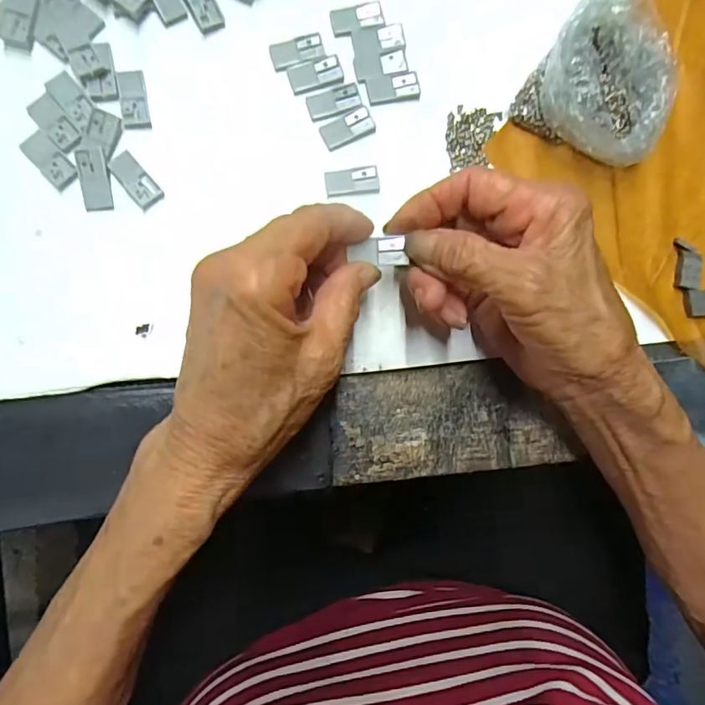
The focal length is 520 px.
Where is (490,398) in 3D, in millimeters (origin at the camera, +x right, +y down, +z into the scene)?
(73, 24, 277)

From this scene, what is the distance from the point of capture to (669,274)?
295mm

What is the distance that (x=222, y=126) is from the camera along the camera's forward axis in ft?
0.87

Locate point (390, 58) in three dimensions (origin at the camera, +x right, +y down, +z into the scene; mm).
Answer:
(20, -157, 277)

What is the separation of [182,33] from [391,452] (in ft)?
0.78

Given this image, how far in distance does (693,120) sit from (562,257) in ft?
0.61

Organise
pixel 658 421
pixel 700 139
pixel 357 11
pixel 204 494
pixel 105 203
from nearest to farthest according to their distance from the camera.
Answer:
pixel 204 494 < pixel 658 421 < pixel 105 203 < pixel 357 11 < pixel 700 139

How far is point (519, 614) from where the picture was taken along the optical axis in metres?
0.28

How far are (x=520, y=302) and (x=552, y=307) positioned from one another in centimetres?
1.2

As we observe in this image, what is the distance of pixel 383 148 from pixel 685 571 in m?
0.26

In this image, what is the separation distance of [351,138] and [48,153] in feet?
0.48

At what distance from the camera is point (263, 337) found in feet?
0.58

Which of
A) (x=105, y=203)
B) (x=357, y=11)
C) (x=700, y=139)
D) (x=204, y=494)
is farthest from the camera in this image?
(x=700, y=139)

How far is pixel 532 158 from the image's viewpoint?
0.946 ft

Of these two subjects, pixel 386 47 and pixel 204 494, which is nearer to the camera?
pixel 204 494

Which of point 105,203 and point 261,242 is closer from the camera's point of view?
point 261,242

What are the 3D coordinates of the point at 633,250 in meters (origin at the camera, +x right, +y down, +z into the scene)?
(0.157, -0.057, 0.291)

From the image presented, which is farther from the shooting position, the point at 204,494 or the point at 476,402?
the point at 476,402

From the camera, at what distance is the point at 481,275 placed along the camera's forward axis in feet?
0.67

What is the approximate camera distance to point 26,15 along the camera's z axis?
0.25 meters

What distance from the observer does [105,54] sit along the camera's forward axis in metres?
0.26

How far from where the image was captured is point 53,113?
24.9cm

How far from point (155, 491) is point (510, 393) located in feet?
0.60
